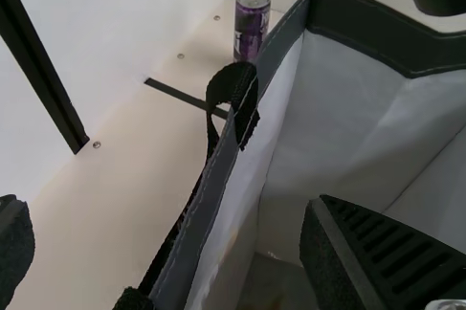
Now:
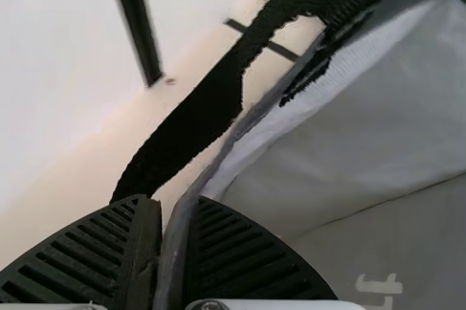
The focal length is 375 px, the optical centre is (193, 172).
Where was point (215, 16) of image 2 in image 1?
[135, 79]
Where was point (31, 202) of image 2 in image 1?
out of view
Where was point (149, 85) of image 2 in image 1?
[77, 152]
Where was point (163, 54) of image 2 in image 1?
[87, 121]
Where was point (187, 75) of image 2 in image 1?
[114, 137]
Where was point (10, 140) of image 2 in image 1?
out of view
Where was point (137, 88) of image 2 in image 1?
[65, 157]
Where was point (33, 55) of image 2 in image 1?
out of view
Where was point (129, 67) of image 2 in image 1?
[54, 139]
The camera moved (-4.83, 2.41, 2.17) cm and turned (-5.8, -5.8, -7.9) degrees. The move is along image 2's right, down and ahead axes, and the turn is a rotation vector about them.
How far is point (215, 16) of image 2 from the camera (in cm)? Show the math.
Same point in image 1: (135, 79)
Lens distortion: small
Without the rotation = (135, 79) rotated by (5.8, 5.8, 7.9) degrees = (188, 34)
Shift in x = 188 − 215 = -27 px
Pixels from centre = 188 − 193 = -5 px
Depth = (focal length × move right − pixels from centre × move ahead) ÷ shift = (375 × (-4.83) − (-5) × 2.17) ÷ (-27) = (-1811.25 − (-10.85)) ÷ (-27) = -1800.4 ÷ (-27) = 66.7 cm
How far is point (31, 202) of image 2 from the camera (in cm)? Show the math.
Same point in image 1: out of view, so can't triangulate
Estimated depth ≈ 56.4 cm
